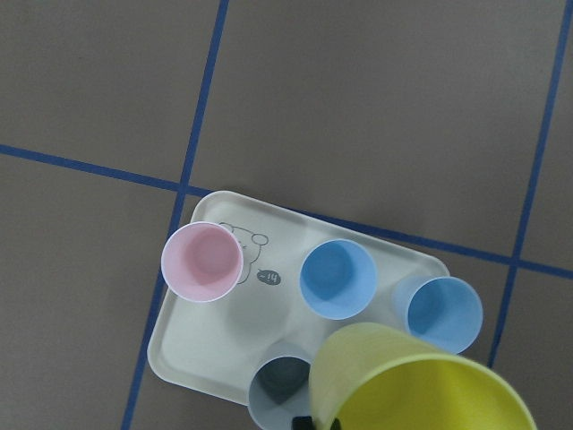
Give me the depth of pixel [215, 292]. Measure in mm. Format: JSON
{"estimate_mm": 418}

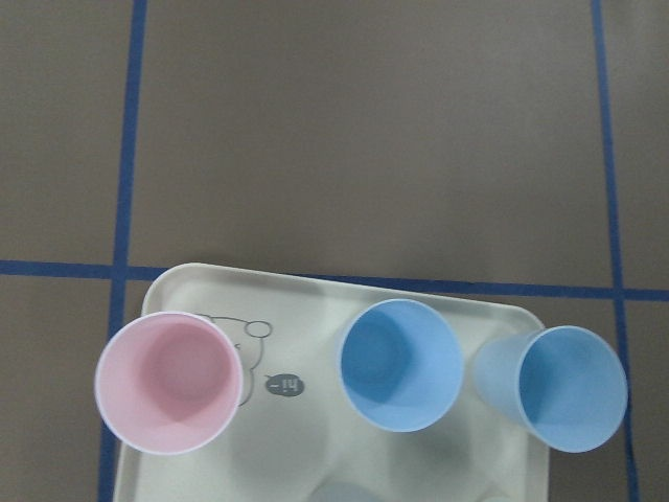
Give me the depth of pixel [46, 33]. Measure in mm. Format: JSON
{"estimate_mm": 361}

